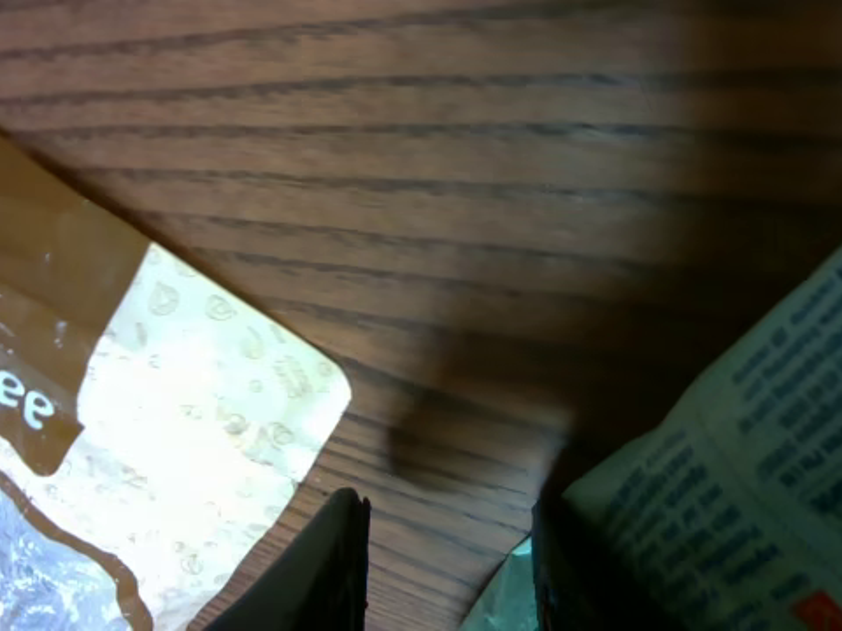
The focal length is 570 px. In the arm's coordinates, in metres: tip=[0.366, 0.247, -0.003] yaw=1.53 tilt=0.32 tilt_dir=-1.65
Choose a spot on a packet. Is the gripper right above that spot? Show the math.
Packet: pixel (125, 411)
Spot straight below the gripper: (475, 497)
Error right in the image ≈ -0.071 m
Error up in the image ≈ 0.006 m
Image right, in the arm's axes = (cos(yaw), sin(yaw)) = (cos(1.53), sin(1.53)) = (0.041, 0.999)
Image up, in the arm's axes = (-sin(yaw), cos(yaw)) = (-0.999, 0.041)
Move = error right * image right + error up * image up = -0.071 * (0.041, 0.999) + 0.006 * (-0.999, 0.041) = (-0.009, -0.071) m
Target = tip + move = (0.366, 0.247) + (-0.009, -0.071) = (0.357, 0.176) m
Distance to move = sqrt((-0.009)^2 + (-0.071)^2) = 0.072 m
Lined up (within 0.02 m)? 0.072 >= 0.02, so no
